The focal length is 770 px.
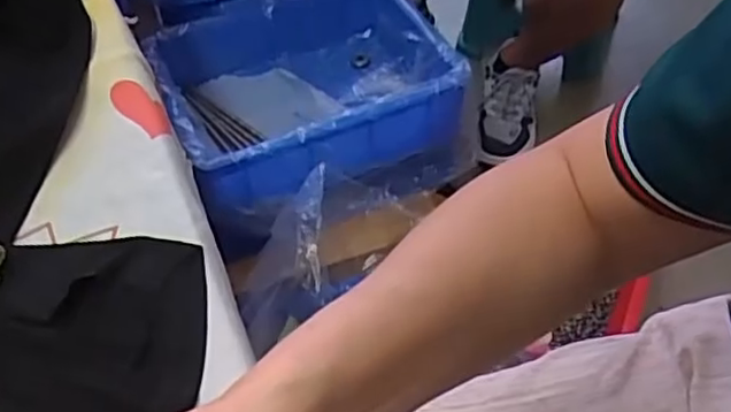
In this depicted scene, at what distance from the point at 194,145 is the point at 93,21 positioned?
1.814 feet

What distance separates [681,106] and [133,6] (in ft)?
3.468

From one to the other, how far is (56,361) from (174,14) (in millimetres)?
994

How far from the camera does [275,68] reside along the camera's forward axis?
1.252 m

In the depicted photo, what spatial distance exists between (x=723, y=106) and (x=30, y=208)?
0.984ft

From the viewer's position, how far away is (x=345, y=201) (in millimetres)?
1092

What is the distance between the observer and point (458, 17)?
1632 mm

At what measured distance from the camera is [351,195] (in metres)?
1.091

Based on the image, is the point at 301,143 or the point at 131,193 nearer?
the point at 131,193

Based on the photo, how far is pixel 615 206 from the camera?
31.8 centimetres

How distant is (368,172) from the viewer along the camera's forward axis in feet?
3.584

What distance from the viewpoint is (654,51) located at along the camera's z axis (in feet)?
5.905

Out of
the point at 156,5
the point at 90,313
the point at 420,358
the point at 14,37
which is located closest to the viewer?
the point at 420,358

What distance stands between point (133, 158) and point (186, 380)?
0.130 meters

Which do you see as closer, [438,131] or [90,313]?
[90,313]

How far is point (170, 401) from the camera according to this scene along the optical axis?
0.969 ft

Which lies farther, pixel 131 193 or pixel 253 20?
pixel 253 20

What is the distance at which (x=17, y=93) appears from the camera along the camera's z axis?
40.5 centimetres

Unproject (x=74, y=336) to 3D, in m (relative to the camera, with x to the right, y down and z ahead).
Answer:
(-0.119, 0.053, 0.311)

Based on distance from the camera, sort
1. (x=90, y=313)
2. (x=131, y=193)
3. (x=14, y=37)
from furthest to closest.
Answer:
1. (x=14, y=37)
2. (x=131, y=193)
3. (x=90, y=313)

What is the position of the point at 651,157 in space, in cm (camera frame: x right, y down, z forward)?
(10.6, -1.8, 29.1)

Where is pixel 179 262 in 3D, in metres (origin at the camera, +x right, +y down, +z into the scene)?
(-0.083, 0.025, 0.341)

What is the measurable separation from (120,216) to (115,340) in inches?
2.79
